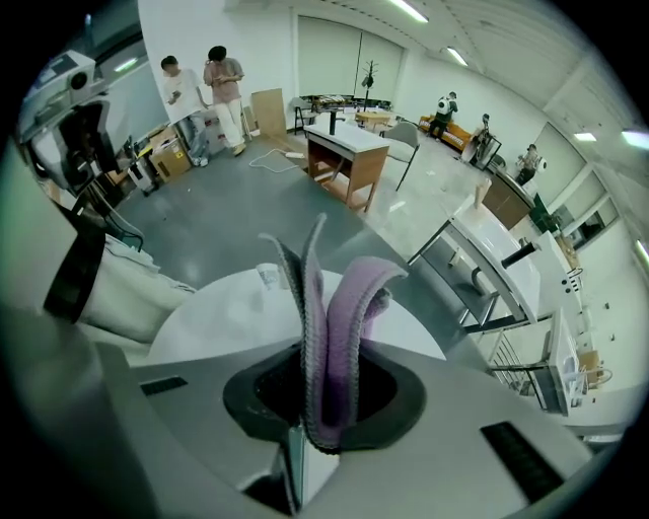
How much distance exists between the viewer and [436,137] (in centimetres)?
324.8

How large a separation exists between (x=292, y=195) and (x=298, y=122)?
278.0cm

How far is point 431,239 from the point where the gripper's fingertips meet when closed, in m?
0.915

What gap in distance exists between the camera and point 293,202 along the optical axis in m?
1.224

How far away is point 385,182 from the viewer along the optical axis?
6.342 ft

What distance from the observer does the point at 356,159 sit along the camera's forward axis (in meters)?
0.901

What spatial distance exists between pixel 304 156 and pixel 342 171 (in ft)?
3.033

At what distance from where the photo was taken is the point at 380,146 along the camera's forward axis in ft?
3.004

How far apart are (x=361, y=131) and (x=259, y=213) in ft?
3.526

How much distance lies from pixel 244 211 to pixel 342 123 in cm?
115.8

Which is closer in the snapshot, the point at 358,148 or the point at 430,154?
the point at 358,148

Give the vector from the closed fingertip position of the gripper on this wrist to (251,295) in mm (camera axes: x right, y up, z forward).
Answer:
(-100, 4, 94)

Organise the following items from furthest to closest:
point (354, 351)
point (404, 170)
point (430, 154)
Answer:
point (430, 154) → point (404, 170) → point (354, 351)

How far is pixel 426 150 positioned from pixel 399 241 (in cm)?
308.8

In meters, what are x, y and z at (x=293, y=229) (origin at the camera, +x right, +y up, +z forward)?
(-0.249, 0.231, 1.098)

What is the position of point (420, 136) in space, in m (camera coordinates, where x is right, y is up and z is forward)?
(2.610, 3.514, 3.207)

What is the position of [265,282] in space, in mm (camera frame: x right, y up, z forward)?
(-90, -31, 211)

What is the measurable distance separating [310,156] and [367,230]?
896 millimetres

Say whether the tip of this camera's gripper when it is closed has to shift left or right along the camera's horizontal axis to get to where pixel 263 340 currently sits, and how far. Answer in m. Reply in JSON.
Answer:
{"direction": "left", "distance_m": 0.076}

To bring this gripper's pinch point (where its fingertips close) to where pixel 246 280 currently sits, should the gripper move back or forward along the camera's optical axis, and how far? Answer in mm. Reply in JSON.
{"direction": "forward", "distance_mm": 104}

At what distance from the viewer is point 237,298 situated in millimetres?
198

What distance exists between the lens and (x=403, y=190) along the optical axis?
189.3 centimetres

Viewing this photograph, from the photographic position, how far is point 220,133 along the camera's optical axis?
163.8cm

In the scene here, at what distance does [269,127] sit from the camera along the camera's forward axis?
92.05 inches

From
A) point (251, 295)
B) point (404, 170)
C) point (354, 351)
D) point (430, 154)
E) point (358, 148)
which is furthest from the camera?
point (430, 154)

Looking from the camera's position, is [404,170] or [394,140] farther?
[404,170]

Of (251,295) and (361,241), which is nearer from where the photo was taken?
(251,295)
